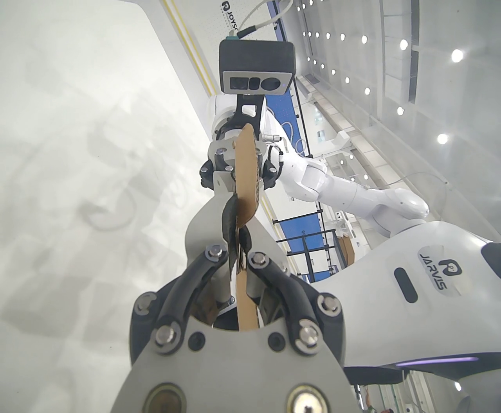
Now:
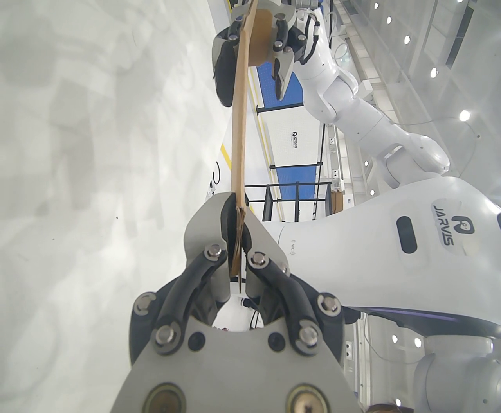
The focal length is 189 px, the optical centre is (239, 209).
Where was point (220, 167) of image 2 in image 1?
hidden
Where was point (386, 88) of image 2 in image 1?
[361, 133]
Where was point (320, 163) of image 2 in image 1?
[320, 210]
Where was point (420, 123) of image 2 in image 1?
[403, 154]
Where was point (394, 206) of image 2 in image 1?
[387, 259]
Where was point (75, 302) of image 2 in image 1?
hidden
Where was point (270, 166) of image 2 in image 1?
[273, 221]
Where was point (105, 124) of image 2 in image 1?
[142, 245]
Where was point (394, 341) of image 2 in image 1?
[456, 386]
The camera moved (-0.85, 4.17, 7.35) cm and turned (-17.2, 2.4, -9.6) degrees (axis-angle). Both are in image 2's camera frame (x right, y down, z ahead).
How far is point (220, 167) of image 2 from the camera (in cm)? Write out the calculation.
Match in image 1: hidden, so can't triangulate
Estimated depth ≈ 199.6 cm
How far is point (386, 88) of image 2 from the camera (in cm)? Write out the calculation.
Match in image 1: (361, 133)
Lens distortion: too large to triangulate
Estimated depth ≈ 442.5 cm
